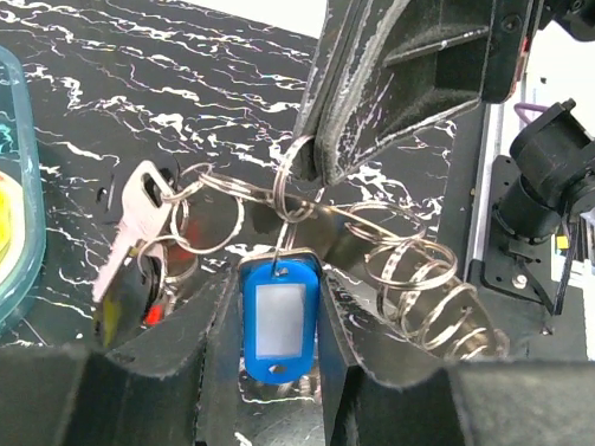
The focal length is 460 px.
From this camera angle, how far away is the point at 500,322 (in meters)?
0.45

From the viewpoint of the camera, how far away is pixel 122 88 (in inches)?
23.57

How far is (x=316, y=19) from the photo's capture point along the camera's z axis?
2.381ft

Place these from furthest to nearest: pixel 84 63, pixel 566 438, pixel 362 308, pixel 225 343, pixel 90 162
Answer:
pixel 84 63 > pixel 90 162 > pixel 362 308 > pixel 225 343 > pixel 566 438

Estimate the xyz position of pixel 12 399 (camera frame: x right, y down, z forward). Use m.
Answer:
(-0.020, 0.013, 0.032)

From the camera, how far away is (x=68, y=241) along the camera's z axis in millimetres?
457

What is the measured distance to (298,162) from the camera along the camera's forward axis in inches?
4.63

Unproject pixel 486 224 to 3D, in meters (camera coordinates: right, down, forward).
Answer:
(0.213, 0.001, 0.521)

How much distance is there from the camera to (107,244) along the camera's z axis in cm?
45.9

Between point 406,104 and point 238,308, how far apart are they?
0.09 m

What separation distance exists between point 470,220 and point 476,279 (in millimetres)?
88

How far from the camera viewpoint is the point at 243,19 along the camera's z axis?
72.2 centimetres

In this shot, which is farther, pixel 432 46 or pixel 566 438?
pixel 432 46

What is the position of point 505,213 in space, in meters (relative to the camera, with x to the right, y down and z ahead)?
(0.227, -0.010, 0.506)

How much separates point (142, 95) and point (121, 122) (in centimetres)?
5.5

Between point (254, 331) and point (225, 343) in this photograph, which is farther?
point (254, 331)

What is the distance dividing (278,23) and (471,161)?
1.219 ft

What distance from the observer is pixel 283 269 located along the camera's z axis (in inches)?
5.10

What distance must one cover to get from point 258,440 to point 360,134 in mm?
324

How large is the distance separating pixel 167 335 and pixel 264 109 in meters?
0.55

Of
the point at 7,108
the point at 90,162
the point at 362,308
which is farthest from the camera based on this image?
the point at 7,108

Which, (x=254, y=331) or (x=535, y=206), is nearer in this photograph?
(x=254, y=331)

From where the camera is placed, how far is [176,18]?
70.5cm
